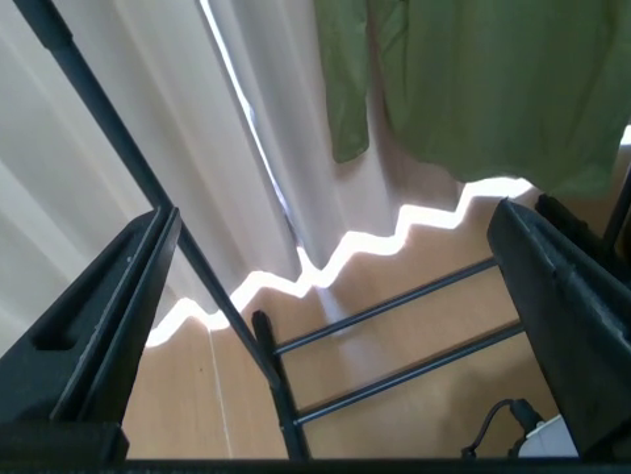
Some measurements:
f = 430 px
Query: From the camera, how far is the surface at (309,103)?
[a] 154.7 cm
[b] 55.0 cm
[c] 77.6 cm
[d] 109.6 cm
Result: c
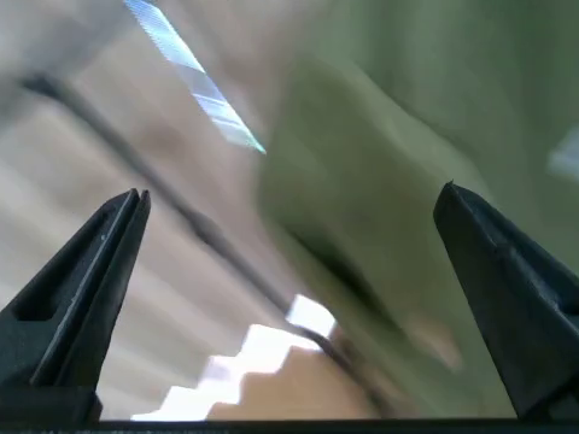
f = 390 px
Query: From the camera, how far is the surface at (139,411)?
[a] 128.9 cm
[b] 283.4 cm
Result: a
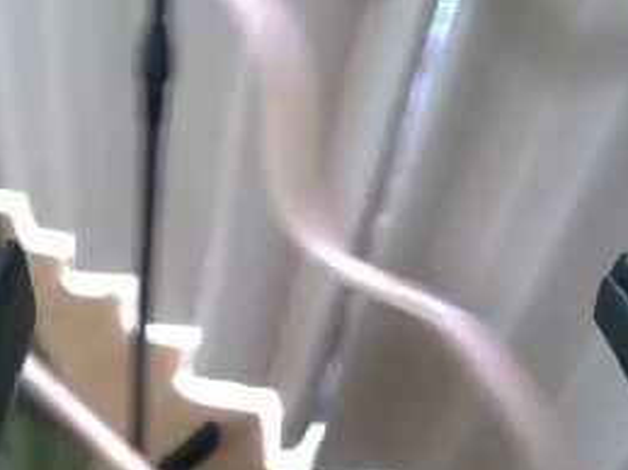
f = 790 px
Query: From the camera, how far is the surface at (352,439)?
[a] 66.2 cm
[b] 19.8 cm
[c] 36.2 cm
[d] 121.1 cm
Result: d
